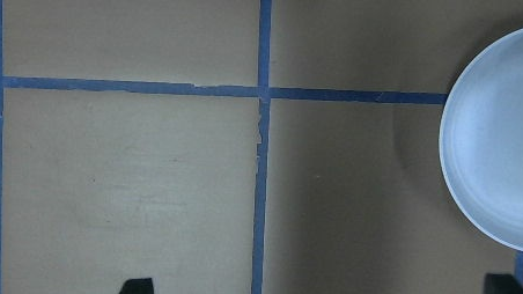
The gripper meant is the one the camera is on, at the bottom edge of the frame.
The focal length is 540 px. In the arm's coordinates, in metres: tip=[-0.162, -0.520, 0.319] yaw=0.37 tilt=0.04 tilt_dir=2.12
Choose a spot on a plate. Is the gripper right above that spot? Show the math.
Plate: at (498, 109)
Going straight down, the gripper lands at: (290, 135)
Error right in the picture ≈ 0.186 m
Error up in the picture ≈ 0.023 m
Picture right, in the arm's axes = (cos(yaw), sin(yaw)) = (cos(0.37), sin(0.37)) = (0.932, 0.362)
Picture up, in the arm's axes = (-sin(yaw), cos(yaw)) = (-0.362, 0.932)
Move = error right × picture right + error up × picture up = 0.186 × (0.932, 0.362) + 0.023 × (-0.362, 0.932) = (0.165, 0.089) m
Target = tip + move = (-0.162, -0.520) + (0.165, 0.089) = (0.003, -0.431) m
Distance to move = √(0.165² + 0.089²) = 0.187 m
Lined up (within 0.02 m)? 0.187 ≥ 0.02, so no
